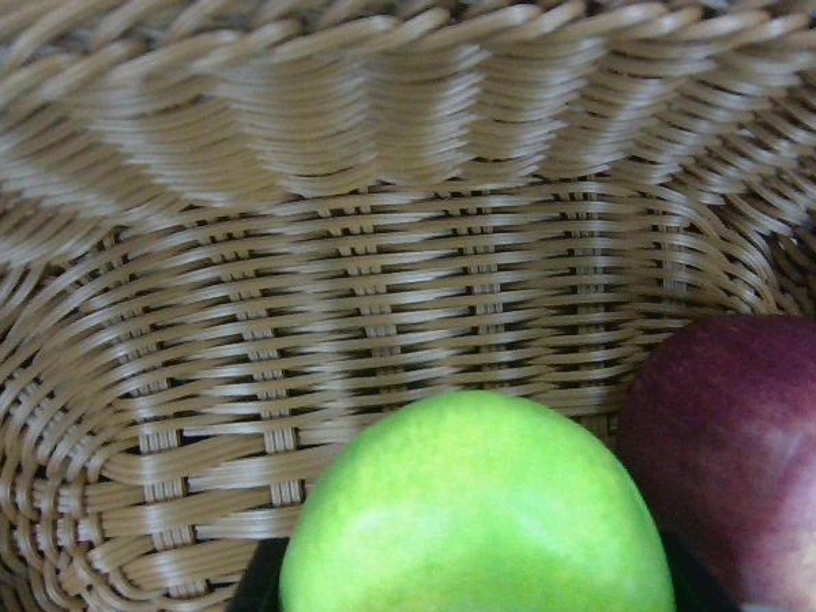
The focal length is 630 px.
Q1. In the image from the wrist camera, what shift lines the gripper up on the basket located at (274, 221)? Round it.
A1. Left by 2in, up by 3in.

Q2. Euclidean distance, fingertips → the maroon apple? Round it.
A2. About 3in.

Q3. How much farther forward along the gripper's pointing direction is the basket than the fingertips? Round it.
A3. About 1in.

